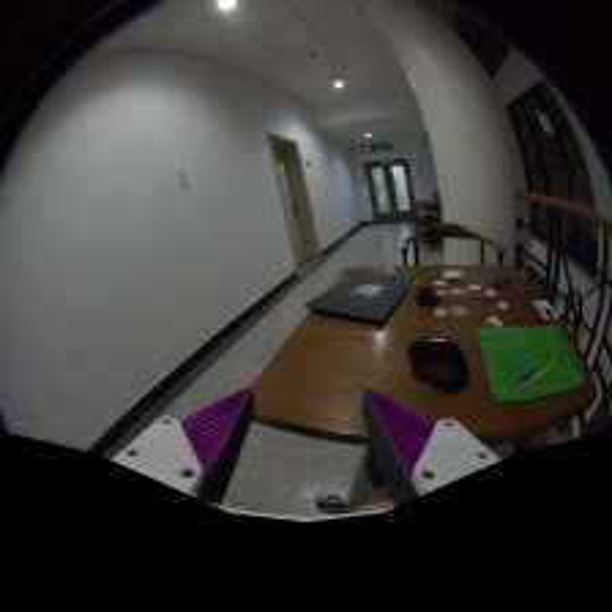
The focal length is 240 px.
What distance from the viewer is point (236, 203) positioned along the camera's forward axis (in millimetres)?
2123

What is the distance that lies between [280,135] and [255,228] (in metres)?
1.52

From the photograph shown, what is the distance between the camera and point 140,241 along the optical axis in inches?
50.06

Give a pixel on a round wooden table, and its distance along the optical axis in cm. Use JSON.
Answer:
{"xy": [342, 383], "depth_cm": 37.2}

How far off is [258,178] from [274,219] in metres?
0.56

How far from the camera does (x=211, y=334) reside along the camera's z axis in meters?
1.94

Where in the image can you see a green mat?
[531, 362]

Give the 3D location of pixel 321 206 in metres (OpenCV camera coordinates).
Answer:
(0.262, -1.779, 4.053)

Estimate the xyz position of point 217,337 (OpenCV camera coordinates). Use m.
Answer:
(-0.782, 0.283, 1.986)

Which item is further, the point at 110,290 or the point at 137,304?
the point at 137,304

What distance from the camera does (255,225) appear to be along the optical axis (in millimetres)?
2430

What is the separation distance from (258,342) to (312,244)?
2377mm

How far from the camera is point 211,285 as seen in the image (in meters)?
1.92

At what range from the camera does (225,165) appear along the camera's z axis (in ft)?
6.24

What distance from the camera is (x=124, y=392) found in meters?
1.14

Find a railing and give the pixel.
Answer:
(566, 260)

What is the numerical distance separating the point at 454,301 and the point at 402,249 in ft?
2.07

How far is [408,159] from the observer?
203.63 inches

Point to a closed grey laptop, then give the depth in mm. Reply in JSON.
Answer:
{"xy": [362, 301], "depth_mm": 610}

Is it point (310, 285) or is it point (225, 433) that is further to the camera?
point (310, 285)

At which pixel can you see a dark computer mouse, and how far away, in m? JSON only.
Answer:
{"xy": [438, 359], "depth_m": 0.305}

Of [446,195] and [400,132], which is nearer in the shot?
[446,195]
